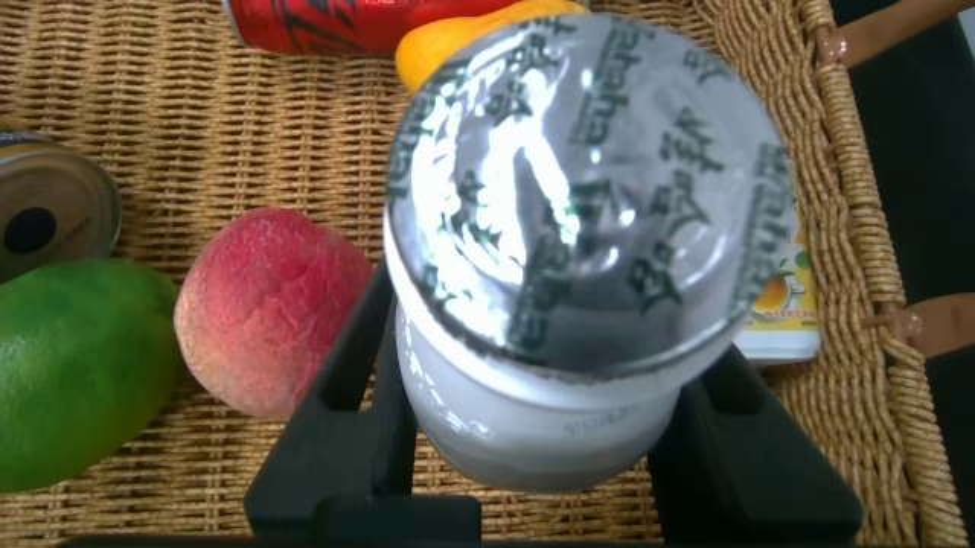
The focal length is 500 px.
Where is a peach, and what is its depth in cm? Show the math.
Pixel: (268, 311)
Edges: (211, 393), (312, 221)
Span in the image = sqrt((312 - 211)^2 + (393 - 221)^2) = 199 px
Physical span: about 6.0 cm
Depth = focal length * physical span / span in the image = 500 * 6.0 / 199 = 15.1 cm
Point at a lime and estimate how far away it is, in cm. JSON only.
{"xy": [76, 366], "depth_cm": 14.3}
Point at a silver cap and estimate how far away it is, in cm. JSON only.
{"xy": [579, 229], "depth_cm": 6.0}
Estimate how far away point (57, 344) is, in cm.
14.1
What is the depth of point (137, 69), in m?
0.234
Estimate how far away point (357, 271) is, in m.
0.161
